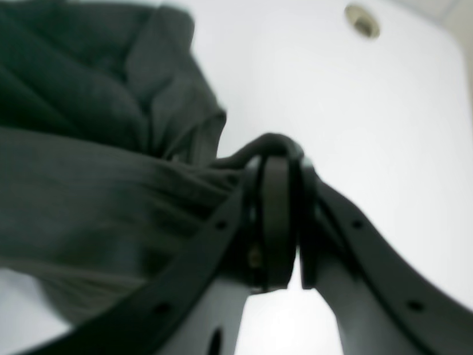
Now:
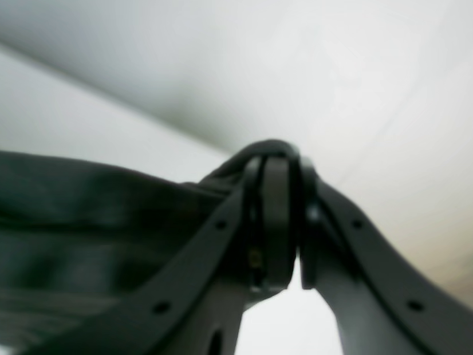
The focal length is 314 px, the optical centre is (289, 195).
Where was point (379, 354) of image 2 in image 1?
on the gripper
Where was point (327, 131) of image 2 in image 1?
out of view
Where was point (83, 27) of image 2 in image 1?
out of view
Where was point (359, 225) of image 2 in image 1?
on the gripper
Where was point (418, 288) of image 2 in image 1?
on the gripper
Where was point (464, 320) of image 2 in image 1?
on the gripper
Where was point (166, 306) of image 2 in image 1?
on the gripper
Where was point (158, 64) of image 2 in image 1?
out of view
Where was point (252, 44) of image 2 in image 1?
out of view
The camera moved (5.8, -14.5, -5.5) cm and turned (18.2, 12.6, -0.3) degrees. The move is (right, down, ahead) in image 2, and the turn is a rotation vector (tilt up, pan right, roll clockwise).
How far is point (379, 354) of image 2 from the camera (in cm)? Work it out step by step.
In image 1: it moves with the camera, so can't triangulate
Depth by eye ≈ 6.4 cm
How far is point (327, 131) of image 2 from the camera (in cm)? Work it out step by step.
In image 1: out of view, so can't triangulate
Depth by eye ≈ 60.3 cm
